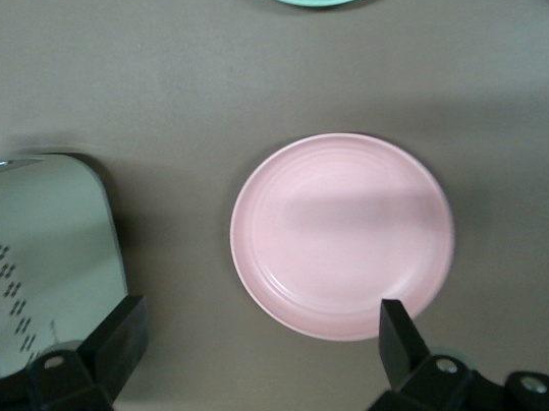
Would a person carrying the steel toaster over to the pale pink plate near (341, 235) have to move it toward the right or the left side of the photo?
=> right
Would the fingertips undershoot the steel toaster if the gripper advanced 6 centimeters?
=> yes
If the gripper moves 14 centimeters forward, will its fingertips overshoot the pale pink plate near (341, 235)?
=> no
